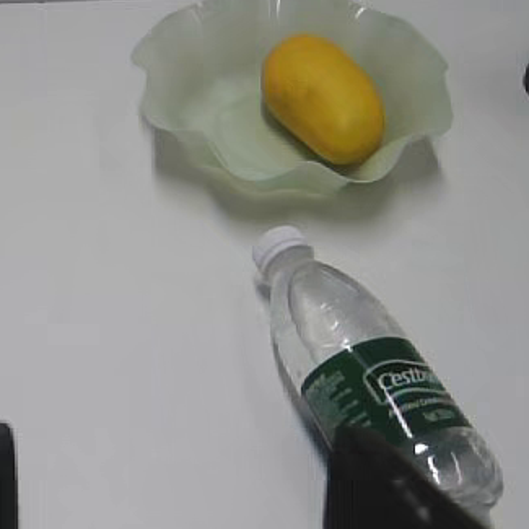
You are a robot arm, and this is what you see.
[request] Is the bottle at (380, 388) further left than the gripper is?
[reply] nope
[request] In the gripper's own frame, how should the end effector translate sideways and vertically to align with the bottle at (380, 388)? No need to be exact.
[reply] right 4 inches, then down 4 inches
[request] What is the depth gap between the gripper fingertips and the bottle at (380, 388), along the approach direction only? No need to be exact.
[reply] about 9 inches
